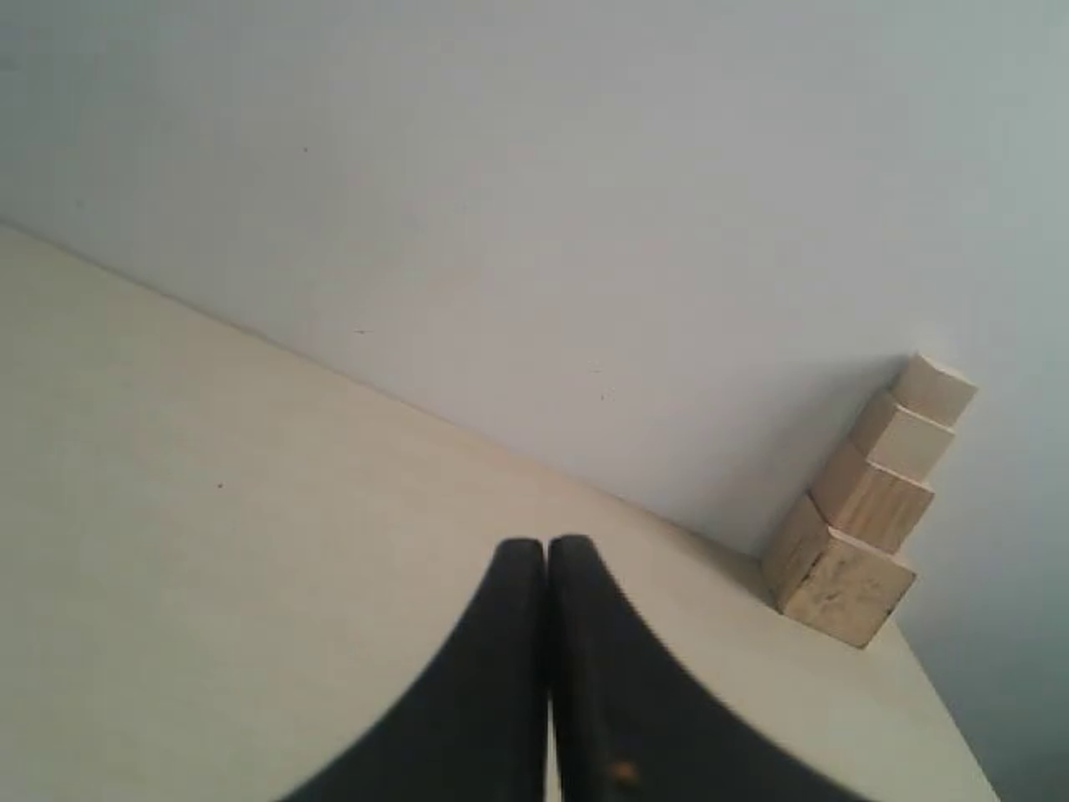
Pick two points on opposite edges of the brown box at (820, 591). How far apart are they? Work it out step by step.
Actual span: about 8.1 cm
Edge pixels: (801, 621), (856, 540)
Span in the image = sqrt((856 - 801)^2 + (621 - 540)^2) = 98 px
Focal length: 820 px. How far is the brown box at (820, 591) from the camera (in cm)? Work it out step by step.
Distance = focal length * actual span / span in the image = 820 * 8.1 / 98 = 67.8 cm
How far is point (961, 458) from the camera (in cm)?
66.6
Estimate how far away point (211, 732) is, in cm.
33.8
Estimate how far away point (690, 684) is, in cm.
7.9
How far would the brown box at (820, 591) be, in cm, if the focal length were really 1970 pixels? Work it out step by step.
Distance = focal length * actual span / span in the image = 1970 * 8.1 / 98 = 162.8 cm
